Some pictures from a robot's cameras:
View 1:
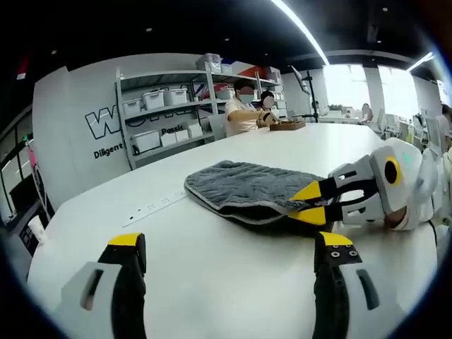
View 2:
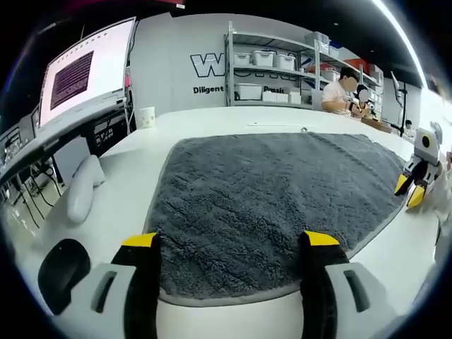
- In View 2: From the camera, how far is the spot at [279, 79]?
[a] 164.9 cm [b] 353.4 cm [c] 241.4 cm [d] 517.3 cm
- c
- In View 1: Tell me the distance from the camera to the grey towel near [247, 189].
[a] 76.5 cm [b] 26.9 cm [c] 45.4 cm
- b
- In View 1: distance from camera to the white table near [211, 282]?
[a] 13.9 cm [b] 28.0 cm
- a
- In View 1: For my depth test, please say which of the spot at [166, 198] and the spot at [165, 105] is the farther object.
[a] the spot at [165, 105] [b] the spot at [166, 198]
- a
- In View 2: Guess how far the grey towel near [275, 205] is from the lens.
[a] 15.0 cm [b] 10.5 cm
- a
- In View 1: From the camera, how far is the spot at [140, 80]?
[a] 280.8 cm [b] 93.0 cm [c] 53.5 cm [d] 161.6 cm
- d
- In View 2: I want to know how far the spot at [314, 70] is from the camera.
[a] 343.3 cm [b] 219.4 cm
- b
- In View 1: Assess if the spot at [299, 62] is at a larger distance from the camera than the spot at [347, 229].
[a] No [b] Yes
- b
